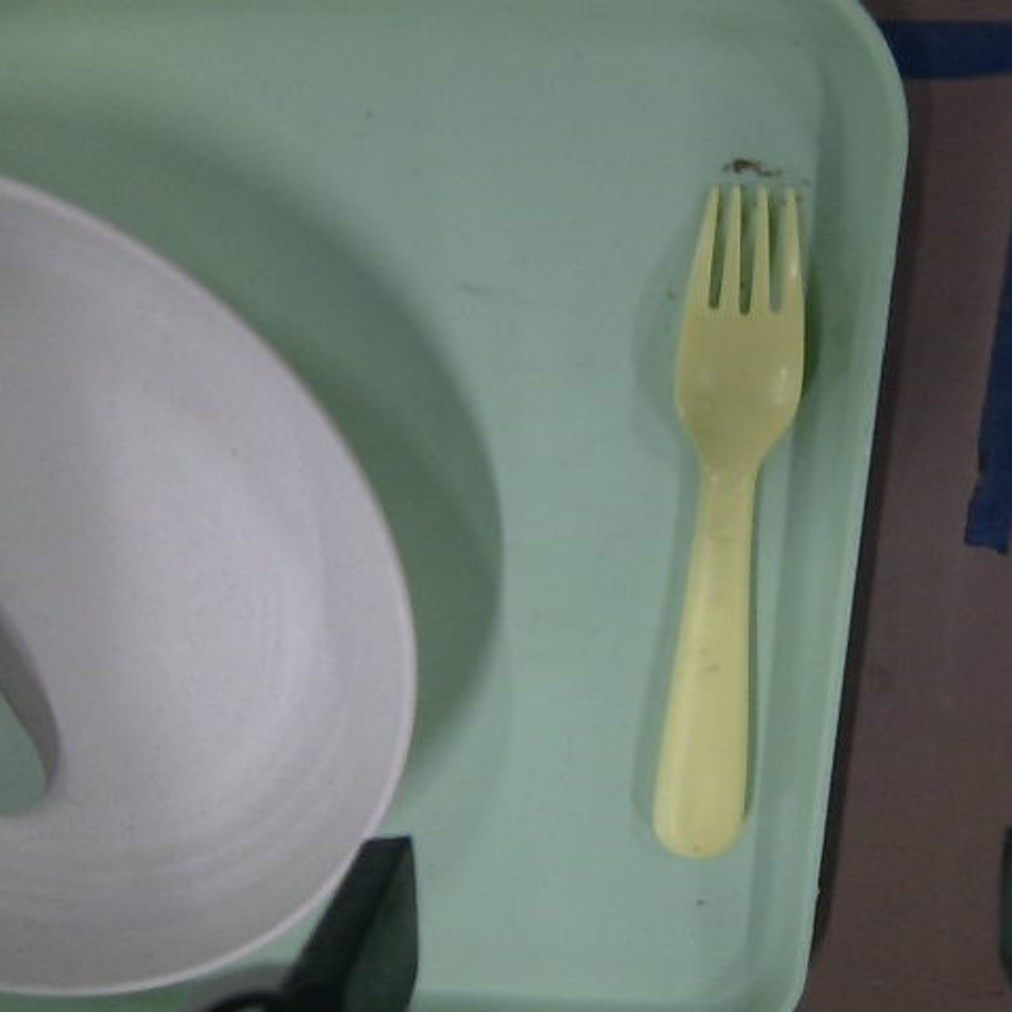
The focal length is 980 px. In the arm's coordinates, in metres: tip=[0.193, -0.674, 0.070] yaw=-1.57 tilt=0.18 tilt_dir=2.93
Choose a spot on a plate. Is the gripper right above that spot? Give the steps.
Plate: pixel (184, 585)
Where the gripper would land: (694, 673)
Gap right in the image ≈ -0.119 m
Gap up in the image ≈ 0.022 m
Image right, in the arm's axes = (cos(yaw), sin(yaw)) = (cos(-1.57), sin(-1.57)) = (0.001, -1.000)
Image up, in the arm's axes = (-sin(yaw), cos(yaw)) = (1.000, 0.001)
Move = gap right × image right + gap up × image up = -0.119 × (0.001, -1.000) + 0.022 × (1.000, 0.001) = (0.022, 0.119) m
New position = tip + move = (0.193, -0.674) + (0.022, 0.119) = (0.215, -0.555) m
Length of the move = √(0.022² + 0.119²) = 0.121 m
Lined up (within 0.02 m)? 0.121 ≥ 0.02, so no
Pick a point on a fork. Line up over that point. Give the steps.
Fork: pixel (741, 353)
Where the gripper would land: (694, 673)
Gap right in the image ≈ 0.009 m
Gap up in the image ≈ 0.075 m
Image right, in the arm's axes = (cos(yaw), sin(yaw)) = (cos(-1.57), sin(-1.57)) = (0.001, -1.000)
Image up, in the arm's axes = (-sin(yaw), cos(yaw)) = (1.000, 0.001)
Move = gap right × image right + gap up × image up = 0.009 × (0.001, -1.000) + 0.075 × (1.000, 0.001) = (0.075, -0.009) m
New position = tip + move = (0.193, -0.674) + (0.075, -0.009) = (0.268, -0.683) m
Length of the move = √(0.075² + (-0.009)²) = 0.076 m
Already lined up (within 0.02 m)? 0.076 ≥ 0.02, so no
